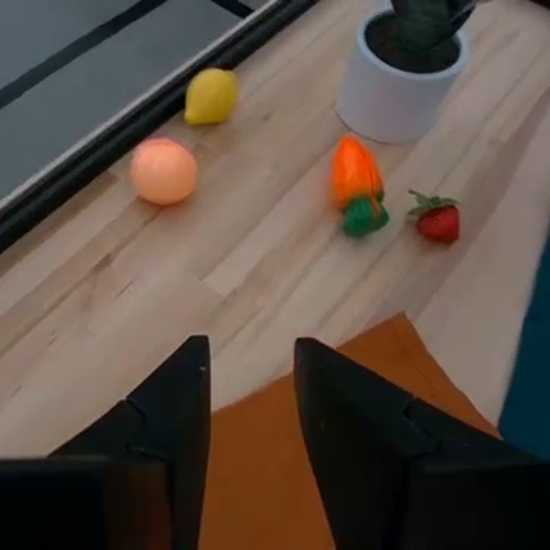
If the orange vegetable were picked up and set down at the peach fruit at pixel (162, 170), it would have traveled across the image to the left.
As seen in the photo, from the gripper the lemon is off to the left.
direction to move the strawberry at pixel (437, 219) to reach the lemon, left or right: left
The vertical direction in the picture that takes the strawberry at pixel (437, 219) to the lemon is up.
